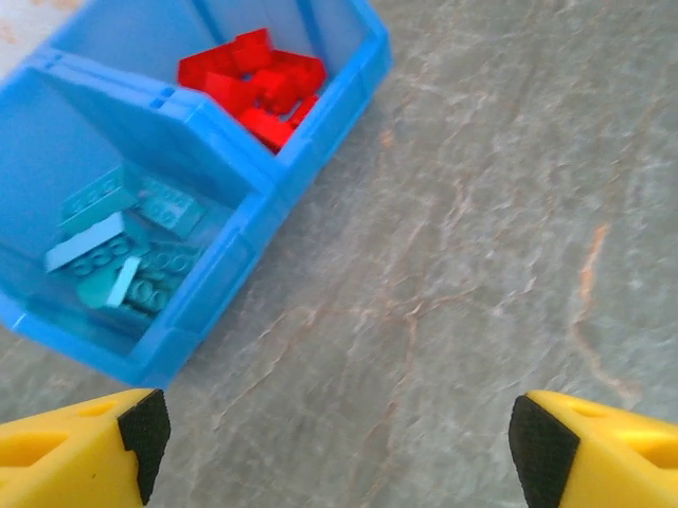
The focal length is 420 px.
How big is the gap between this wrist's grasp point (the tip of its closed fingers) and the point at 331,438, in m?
0.172

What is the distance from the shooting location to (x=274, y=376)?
0.276 meters

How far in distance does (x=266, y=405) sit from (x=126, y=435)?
7.97 inches

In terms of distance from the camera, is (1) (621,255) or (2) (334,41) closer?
(1) (621,255)

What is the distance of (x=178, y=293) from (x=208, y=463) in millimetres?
109

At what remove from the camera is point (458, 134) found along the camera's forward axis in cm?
32.4

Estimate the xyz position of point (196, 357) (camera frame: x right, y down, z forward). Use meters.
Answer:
(-0.098, 0.073, 0.298)

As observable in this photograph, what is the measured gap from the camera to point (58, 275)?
30.3cm

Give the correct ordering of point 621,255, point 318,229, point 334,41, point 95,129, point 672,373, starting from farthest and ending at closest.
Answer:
point 95,129, point 334,41, point 318,229, point 621,255, point 672,373

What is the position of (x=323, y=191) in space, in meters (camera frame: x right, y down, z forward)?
(-0.008, -0.051, 0.335)

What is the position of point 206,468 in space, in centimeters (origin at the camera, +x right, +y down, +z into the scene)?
(-8.0, 13.4, 26.0)

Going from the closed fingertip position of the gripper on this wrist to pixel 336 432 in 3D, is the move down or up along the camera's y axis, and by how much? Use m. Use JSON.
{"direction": "down", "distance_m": 0.072}

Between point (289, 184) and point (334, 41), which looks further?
point (334, 41)

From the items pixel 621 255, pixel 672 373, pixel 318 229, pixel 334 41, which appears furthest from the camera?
pixel 334 41

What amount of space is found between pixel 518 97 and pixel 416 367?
22.5 centimetres

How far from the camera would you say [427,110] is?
0.343m

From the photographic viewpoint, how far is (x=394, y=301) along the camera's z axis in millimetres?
277

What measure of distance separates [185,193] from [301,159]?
5.00 inches

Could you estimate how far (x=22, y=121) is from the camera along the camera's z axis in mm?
337

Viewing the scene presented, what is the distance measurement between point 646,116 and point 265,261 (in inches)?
11.44

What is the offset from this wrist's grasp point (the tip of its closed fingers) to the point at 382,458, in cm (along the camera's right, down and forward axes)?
(2.7, 8.1, 14.3)

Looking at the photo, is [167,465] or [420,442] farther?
[167,465]

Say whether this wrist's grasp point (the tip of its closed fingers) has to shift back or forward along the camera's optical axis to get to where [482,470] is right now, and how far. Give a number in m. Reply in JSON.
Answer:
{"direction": "forward", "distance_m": 0.127}

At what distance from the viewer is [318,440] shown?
0.820 feet

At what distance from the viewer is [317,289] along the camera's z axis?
0.296 meters

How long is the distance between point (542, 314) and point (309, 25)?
0.284 meters

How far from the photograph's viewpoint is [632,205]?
26.3 centimetres
